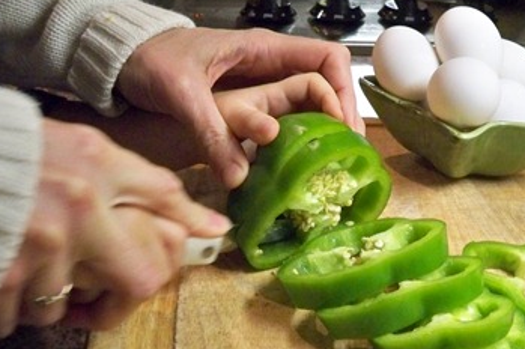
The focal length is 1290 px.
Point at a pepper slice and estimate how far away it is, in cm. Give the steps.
Location: (363, 260)
Opposite edges: (283, 285), (446, 235)
Size in the image = √((446 - 283)² + (285 - 235)²) = 170 px
True size ≈ 9.4 cm
Depth = focal length · true size / size in the image = 1290 · 9.4 / 170 = 71.3 cm
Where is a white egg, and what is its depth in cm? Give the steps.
Location: (464, 92)
Opposite edges: (427, 100), (500, 84)
Size in the image = √((500 - 427)² + (100 - 84)²) = 75 px
True size ≈ 4.5 cm
Depth = focal length · true size / size in the image = 1290 · 4.5 / 75 = 77.4 cm
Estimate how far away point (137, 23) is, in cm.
75.6
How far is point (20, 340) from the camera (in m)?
0.686
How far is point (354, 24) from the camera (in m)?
1.048
